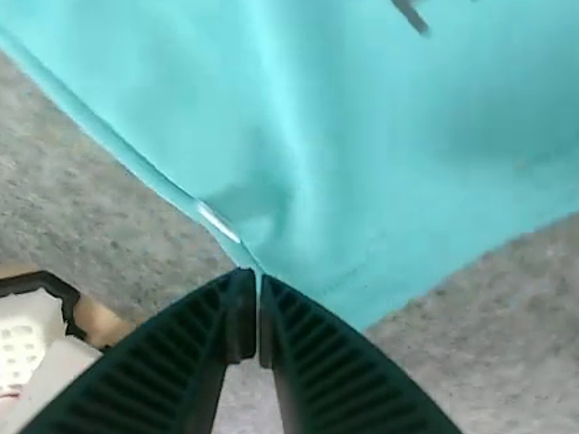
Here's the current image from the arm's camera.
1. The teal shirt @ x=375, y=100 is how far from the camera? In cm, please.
15.3 cm
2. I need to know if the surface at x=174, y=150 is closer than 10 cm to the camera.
no
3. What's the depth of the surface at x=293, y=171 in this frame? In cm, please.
16.8 cm
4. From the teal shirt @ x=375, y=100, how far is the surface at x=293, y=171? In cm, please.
3.1 cm
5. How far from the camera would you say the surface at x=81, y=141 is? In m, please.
0.191 m
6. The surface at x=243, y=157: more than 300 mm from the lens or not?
no
